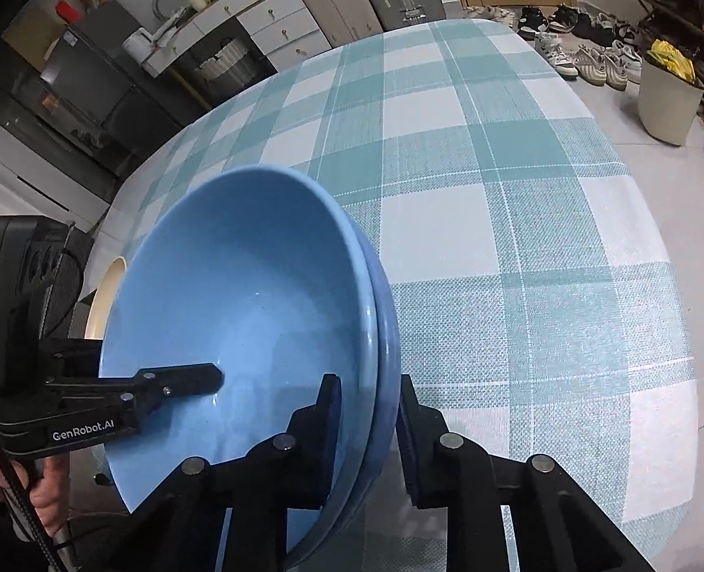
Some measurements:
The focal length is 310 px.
1. dist the surface at (x=155, y=94) to the surface at (x=525, y=350)?
A) 4147 mm B) 7714 mm C) 2229 mm D) 14352 mm
C)
2. how far away is the surface at (x=504, y=134) from the surface at (x=523, y=313)
A) 98 mm B) 151 mm C) 64 mm
B)
3. What's the depth to the surface at (x=504, y=134)?
A) 113 mm B) 202 mm
B)
4. Let me check the distance from the surface at (x=379, y=198) to the surface at (x=310, y=165).
A) 96 mm B) 200 mm
A)
5. Let me know the depth of the surface at (x=155, y=94).
A) 1345 mm B) 663 mm C) 465 mm D) 944 mm
A)
6. Which of these is closer to the viewer: the surface at (x=523, y=313) or the surface at (x=264, y=104)?
A) the surface at (x=523, y=313) B) the surface at (x=264, y=104)
A)
7. Okay, the surface at (x=310, y=165) versus the surface at (x=379, y=198): which one's closer to the camera?
A) the surface at (x=379, y=198) B) the surface at (x=310, y=165)
A)
